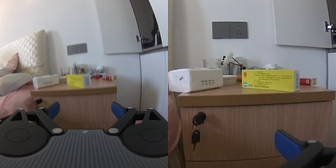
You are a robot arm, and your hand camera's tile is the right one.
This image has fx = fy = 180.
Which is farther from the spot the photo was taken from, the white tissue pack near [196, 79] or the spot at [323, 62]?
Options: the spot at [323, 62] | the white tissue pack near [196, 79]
the spot at [323, 62]

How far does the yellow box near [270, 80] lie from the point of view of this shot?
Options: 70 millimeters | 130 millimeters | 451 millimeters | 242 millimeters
451 millimeters

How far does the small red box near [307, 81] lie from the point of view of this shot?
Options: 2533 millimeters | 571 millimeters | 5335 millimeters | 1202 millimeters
571 millimeters

